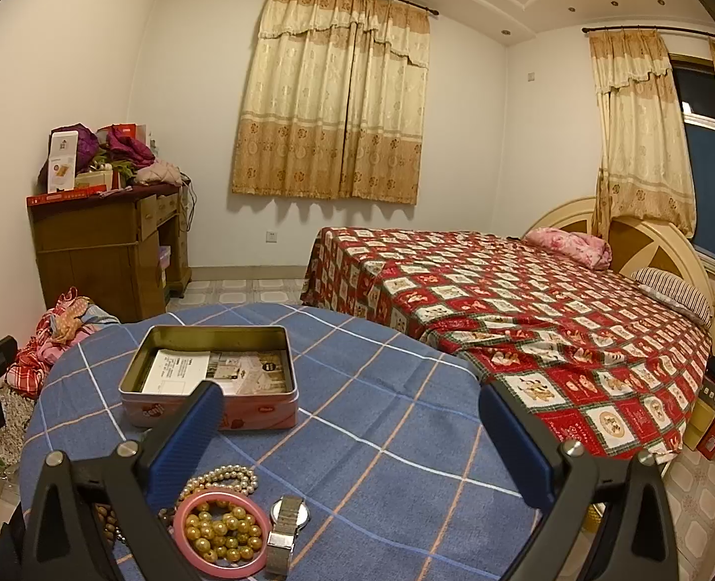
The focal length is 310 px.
How far from the camera would you say point (465,117) is (m)?
approximately 2.48 m
Is point (488,229) further away from the camera than point (248,53)?
yes
How far away does point (439,377) sit from the point where this was shot (m)?
approximately 0.40 m
I'm trying to tell which is farther from the camera, point (194,144) or point (280,429).
point (194,144)
Camera distance of point (418,275) (m)?
approximately 0.88 m
Between point (194,144) and point (465,117), how far is it (m)?
approximately 2.42 m
Length of the straight line joining point (248,53) and point (439,377) (m)?
approximately 2.54 m
How much is the distance from point (488,229) to point (418,275) (m)?
approximately 2.54 m
